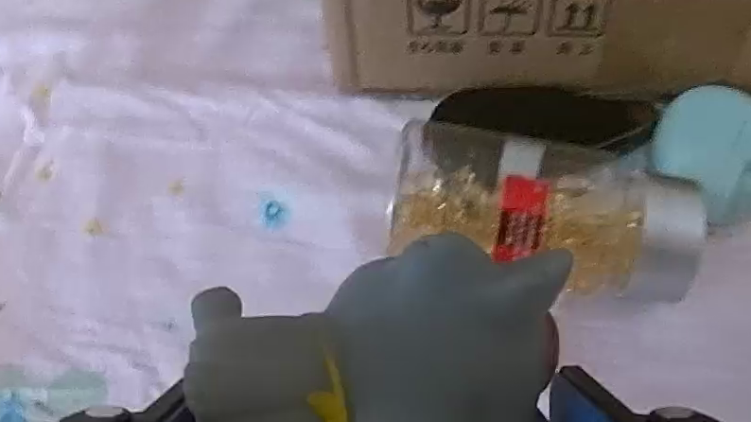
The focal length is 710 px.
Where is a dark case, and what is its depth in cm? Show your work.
Pixel: (543, 119)
Edge pixels: (447, 96), (651, 132)
Size in the image = √((651 - 447)² + (132 - 96)²) = 207 px
Real size ≈ 7.5 cm
Depth = focal length · real size / size in the image = 710 · 7.5 / 207 = 25.7 cm
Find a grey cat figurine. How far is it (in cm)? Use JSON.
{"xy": [392, 389], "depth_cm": 12.4}
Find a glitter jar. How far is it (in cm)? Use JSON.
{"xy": [543, 219], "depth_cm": 18.7}
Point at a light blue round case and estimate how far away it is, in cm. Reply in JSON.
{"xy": [723, 152], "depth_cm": 22.3}
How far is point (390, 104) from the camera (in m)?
0.262
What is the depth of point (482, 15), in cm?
22.8
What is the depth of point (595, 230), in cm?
18.7
